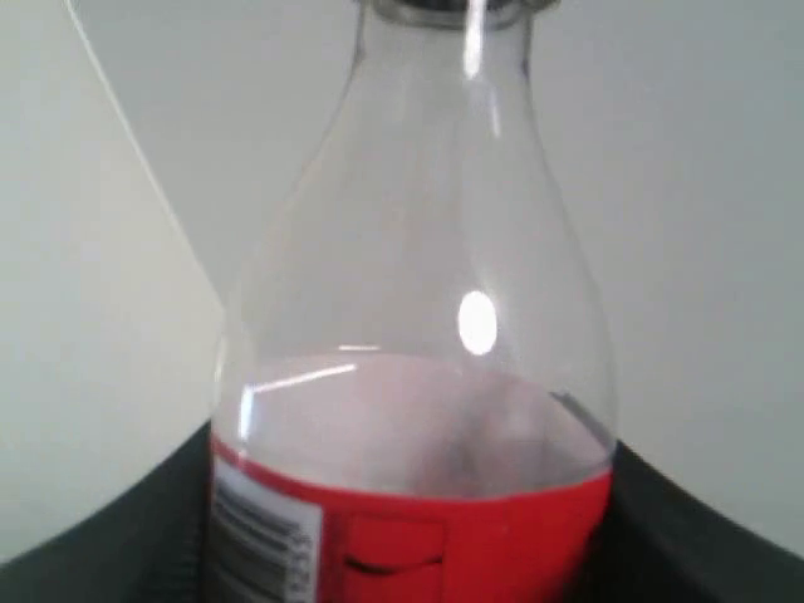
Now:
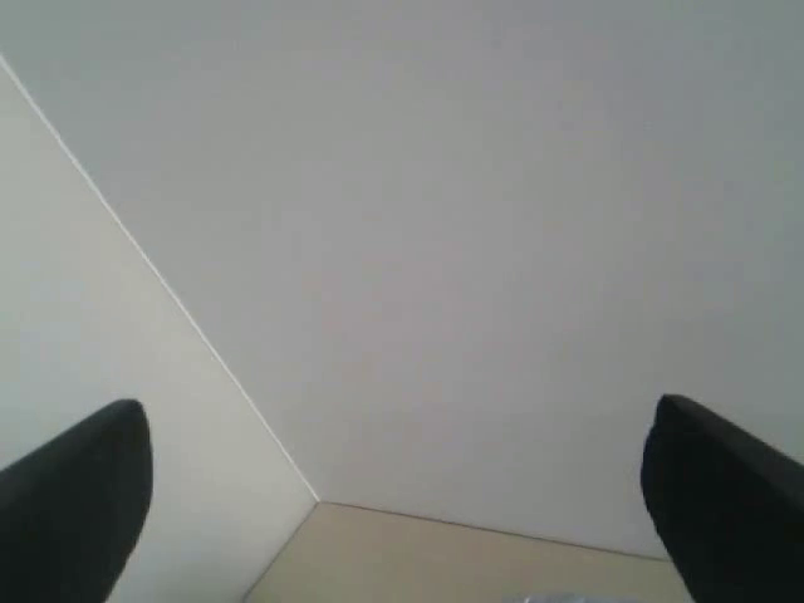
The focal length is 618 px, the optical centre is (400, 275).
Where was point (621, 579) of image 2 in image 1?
out of view
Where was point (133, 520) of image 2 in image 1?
on the gripper
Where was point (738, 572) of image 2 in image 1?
on the gripper
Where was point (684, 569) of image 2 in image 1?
on the gripper
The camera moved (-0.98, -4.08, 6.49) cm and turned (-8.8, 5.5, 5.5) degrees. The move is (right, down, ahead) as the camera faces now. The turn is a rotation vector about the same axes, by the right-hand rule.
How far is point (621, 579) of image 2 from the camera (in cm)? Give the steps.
In image 1: out of view, so can't triangulate
Depth by eye ≈ 56.3 cm
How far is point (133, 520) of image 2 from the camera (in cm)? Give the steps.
In image 1: it moves with the camera, so can't triangulate
Depth by eye ≈ 11.3 cm
